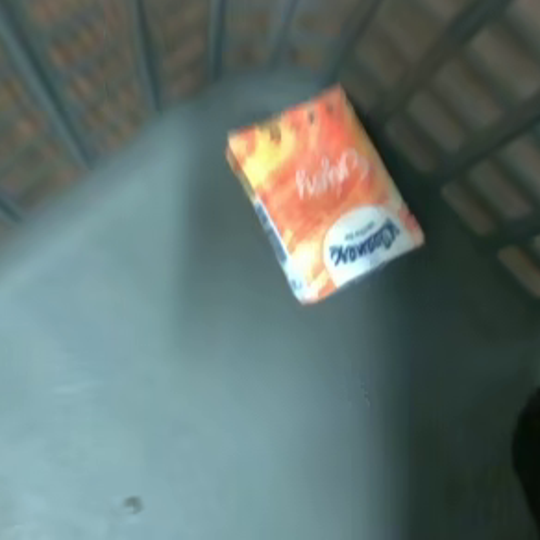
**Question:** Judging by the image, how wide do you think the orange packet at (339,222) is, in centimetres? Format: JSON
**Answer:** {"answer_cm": 5.8}

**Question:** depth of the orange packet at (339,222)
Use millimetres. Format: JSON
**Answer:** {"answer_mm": 247}

